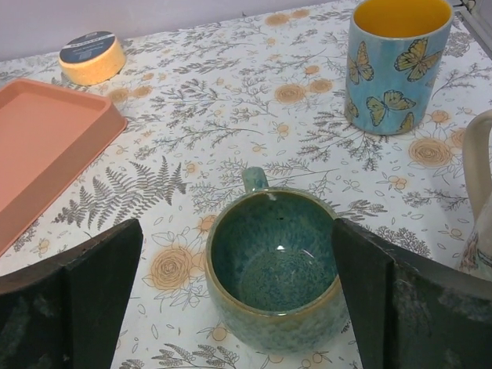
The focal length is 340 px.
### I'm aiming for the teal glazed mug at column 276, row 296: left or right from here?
I'd say right.

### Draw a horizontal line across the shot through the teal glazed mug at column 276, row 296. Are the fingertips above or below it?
In the shot, the fingertips are above the teal glazed mug at column 276, row 296.

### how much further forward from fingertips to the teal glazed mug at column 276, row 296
About 14mm, forward only.

